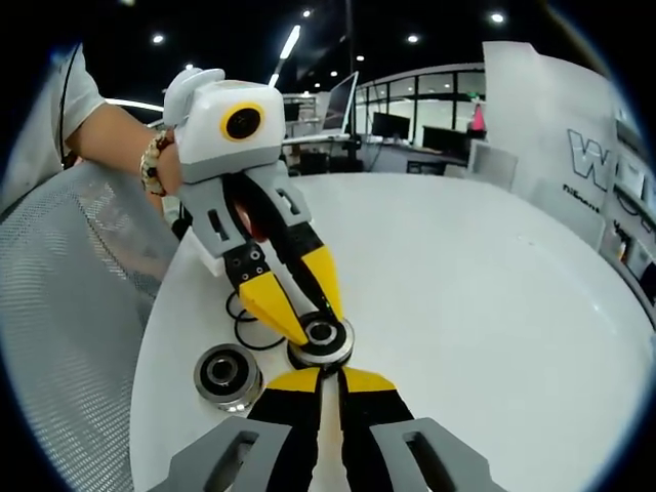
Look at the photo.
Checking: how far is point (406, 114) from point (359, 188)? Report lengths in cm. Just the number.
420.2
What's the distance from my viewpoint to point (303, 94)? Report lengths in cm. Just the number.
408.0
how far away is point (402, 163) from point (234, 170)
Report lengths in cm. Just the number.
216.4
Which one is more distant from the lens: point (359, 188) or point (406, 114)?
point (406, 114)
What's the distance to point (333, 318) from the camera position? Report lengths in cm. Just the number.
13.2
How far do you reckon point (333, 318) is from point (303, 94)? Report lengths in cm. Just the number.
570.8
